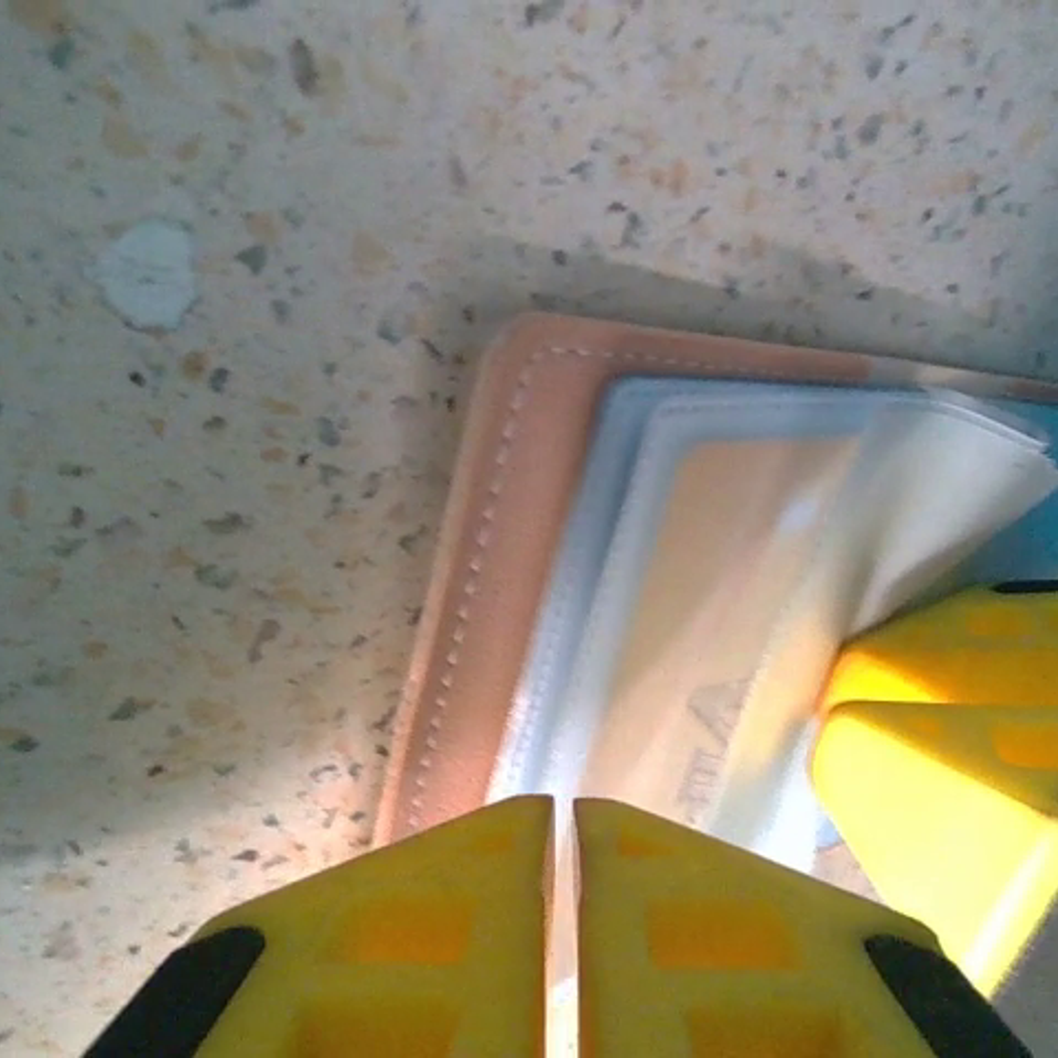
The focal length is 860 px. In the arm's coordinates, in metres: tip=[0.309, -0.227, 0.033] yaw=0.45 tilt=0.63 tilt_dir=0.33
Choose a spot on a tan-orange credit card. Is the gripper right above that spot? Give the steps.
Tan-orange credit card: at (706, 596)
Where the gripper would land: (478, 746)
Offset right in the picture ≈ 0.035 m
Offset up in the picture ≈ 0.010 m
Picture right, in the arm's axes = (cos(yaw), sin(yaw)) = (cos(0.45), sin(0.45)) = (0.900, 0.435)
Picture up, in the arm's axes = (-sin(yaw), cos(yaw)) = (-0.435, 0.900)
Move = offset right * picture right + offset up * picture up = 0.035 * (0.900, 0.435) + 0.010 * (-0.435, 0.900) = (0.027, 0.024) m
Goal = tip + move = (0.309, -0.227) + (0.027, 0.024) = (0.336, -0.203) m
Length of the move = sqrt(0.027^2 + 0.024^2) = 0.036 m
Lined up (within 0.02 m)? 0.036 >= 0.02, so no
